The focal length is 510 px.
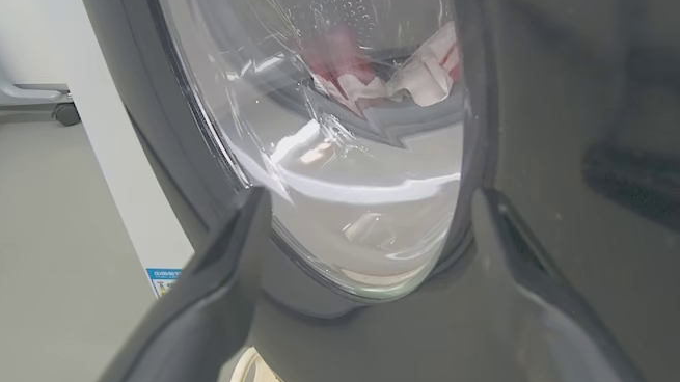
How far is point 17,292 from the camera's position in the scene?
0.665 metres

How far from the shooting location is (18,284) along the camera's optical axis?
67.8 centimetres

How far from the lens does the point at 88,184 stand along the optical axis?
2.859ft

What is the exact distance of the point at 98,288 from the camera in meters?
0.669

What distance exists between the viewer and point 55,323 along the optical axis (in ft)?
2.064

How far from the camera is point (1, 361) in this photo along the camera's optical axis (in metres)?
0.591

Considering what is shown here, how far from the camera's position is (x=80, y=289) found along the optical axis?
2.190 ft

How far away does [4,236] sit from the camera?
0.756m

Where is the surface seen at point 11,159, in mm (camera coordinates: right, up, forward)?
(-601, 60, 971)

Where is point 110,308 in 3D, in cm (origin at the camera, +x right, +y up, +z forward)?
(-27.3, -14.0, 64.2)

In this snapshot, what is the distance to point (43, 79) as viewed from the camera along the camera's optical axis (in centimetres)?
116.7
